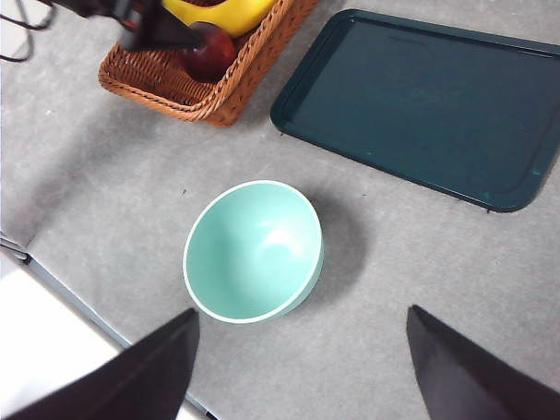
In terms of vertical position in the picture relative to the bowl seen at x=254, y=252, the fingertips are further down.
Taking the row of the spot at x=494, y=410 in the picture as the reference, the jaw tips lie above it.
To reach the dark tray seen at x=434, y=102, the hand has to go right.
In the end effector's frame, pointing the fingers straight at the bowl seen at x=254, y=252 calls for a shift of 4 centimetres left and 9 centimetres down.
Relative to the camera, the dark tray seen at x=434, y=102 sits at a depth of 39 centimetres.
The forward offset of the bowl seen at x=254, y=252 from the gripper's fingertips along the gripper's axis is 24 centimetres.
